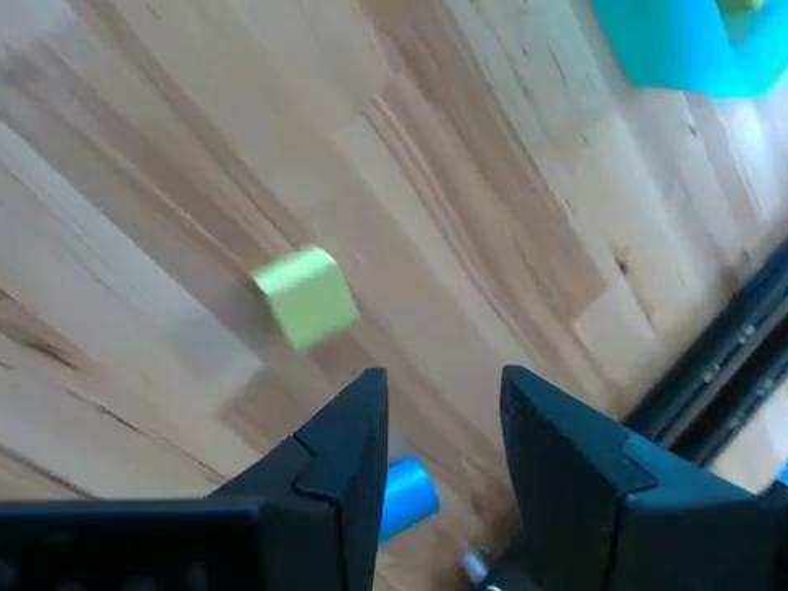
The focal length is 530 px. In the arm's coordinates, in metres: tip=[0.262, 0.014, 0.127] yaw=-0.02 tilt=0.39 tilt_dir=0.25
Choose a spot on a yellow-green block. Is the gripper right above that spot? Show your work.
Yellow-green block: at (299, 281)
Spot straight below the gripper: (322, 277)
Offset right in the picture ≈ -0.009 m
Offset up in the picture ≈ -0.001 m
Picture right, in the arm's axes = (cos(yaw), sin(yaw)) = (cos(-0.02), sin(-0.02)) = (1.000, -0.020)
Picture up, in the arm's axes = (-sin(yaw), cos(yaw)) = (0.020, 1.000)
Move = offset right × picture right + offset up × picture up = -0.009 × (1.000, -0.020) + (-0.001) × (0.020, 1.000) = (-0.009, -0.001) m
Goal = tip + move = (0.262, 0.014) + (-0.009, -0.001) = (0.253, 0.013) m
Distance to move = √((-0.009)² + (-0.001)²) = 0.009 m
Lined up (within 0.02 m)? 0.009 < 0.02, so yes
